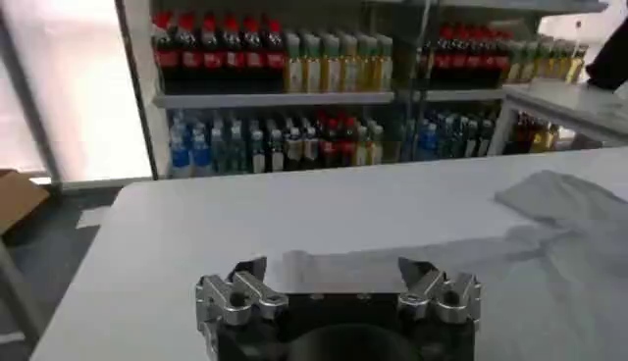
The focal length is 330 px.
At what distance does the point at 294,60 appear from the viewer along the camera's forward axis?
116.1cm

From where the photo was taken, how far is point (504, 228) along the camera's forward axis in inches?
16.25

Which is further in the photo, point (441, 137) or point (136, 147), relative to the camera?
point (136, 147)

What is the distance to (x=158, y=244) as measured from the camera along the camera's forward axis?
35.4 cm

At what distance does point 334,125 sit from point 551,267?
1027 mm

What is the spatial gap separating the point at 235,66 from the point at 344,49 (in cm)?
40.7

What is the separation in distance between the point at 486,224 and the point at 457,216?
3.5 cm

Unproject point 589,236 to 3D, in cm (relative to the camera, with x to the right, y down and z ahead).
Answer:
(34.6, 6.6, 40.5)

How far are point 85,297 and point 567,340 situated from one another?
41.9 centimetres

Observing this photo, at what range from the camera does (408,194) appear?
1.554 ft

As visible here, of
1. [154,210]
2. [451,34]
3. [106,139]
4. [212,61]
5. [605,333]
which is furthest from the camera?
[106,139]

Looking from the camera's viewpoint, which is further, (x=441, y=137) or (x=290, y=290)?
(x=441, y=137)

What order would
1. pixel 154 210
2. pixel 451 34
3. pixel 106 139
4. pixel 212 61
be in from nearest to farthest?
pixel 154 210
pixel 212 61
pixel 451 34
pixel 106 139

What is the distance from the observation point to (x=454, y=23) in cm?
153.2

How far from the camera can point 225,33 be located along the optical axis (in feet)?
3.550

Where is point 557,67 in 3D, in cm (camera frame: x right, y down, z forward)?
(109.6, -53.0, 144.8)

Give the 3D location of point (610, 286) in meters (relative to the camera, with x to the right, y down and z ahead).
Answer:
(0.303, 0.105, 0.330)

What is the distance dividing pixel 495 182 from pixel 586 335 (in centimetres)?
28.0

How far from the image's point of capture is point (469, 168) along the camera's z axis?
0.561 meters

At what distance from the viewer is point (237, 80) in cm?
116.3

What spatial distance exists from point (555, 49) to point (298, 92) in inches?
46.31

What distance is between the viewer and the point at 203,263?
333mm

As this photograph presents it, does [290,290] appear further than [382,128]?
No
